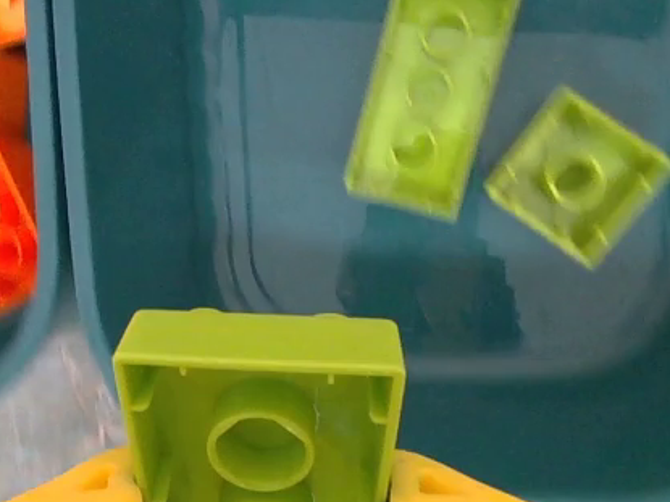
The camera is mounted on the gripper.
Depth estimate for the yellow-green brick @ (259, 465), please. Give it in millimeters. No need to be exact. Just the number. 74
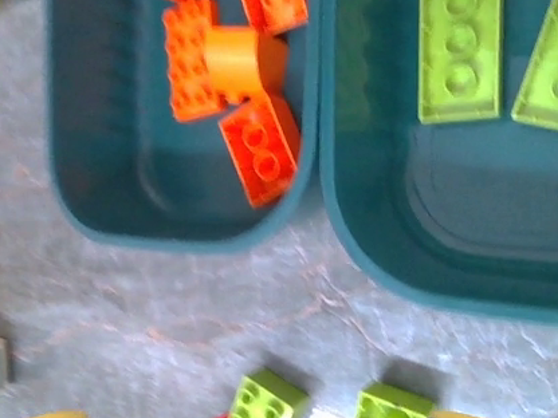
Depth estimate for the point at (374, 259), please. Give it in millimeters. No need to be exact. Just the number. 191
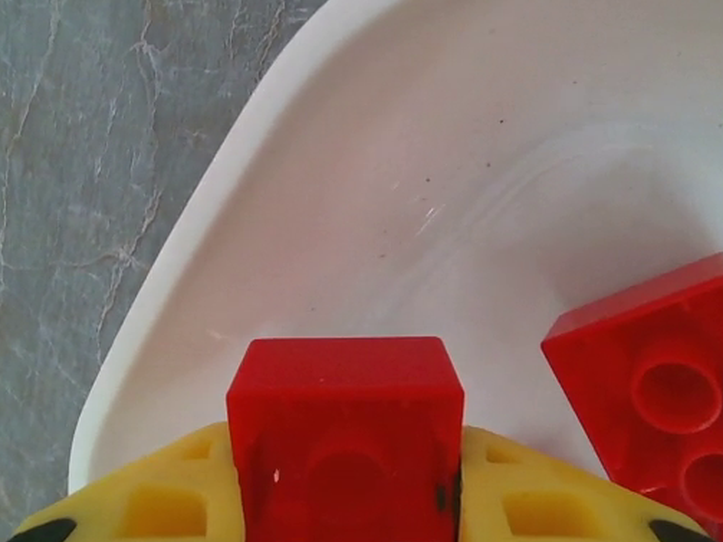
Depth estimate for the point at (74, 440), please. Give it in millimeters. No need to be exact. Just the number. 230
